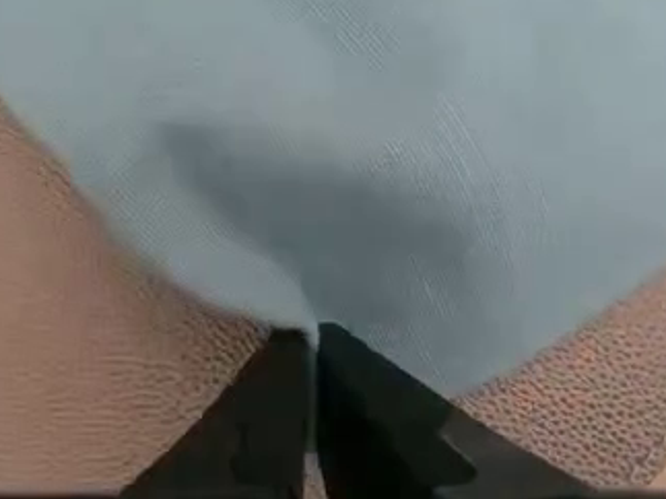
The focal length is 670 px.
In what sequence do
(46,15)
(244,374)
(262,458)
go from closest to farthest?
(262,458) → (244,374) → (46,15)

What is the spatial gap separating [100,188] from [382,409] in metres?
0.067

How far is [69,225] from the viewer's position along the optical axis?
11.5 cm

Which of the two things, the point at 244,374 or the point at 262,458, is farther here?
the point at 244,374

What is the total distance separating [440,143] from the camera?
0.119 metres

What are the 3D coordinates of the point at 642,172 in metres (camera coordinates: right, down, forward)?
(0.054, -0.014, 0.127)

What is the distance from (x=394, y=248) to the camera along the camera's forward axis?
4.74 inches

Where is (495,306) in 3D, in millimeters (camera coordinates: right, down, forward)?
(28, 10, 124)

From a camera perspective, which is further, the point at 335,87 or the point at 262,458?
the point at 335,87

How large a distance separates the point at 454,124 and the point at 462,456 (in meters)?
0.069

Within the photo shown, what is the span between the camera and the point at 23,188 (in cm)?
11.4

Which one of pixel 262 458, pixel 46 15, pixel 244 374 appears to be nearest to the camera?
pixel 262 458

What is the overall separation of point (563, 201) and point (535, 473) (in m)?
0.071

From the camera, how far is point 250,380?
3.19 inches

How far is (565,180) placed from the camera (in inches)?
4.89

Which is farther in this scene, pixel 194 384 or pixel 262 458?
pixel 194 384

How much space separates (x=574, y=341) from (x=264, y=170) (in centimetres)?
6.4

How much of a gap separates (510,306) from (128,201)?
7.0cm

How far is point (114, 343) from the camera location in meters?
0.116

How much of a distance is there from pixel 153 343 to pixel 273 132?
0.141 feet

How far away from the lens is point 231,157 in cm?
11.5

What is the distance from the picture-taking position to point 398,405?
0.251ft

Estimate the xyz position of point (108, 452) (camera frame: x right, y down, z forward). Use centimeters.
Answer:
(-4.0, 3.6, 11.5)
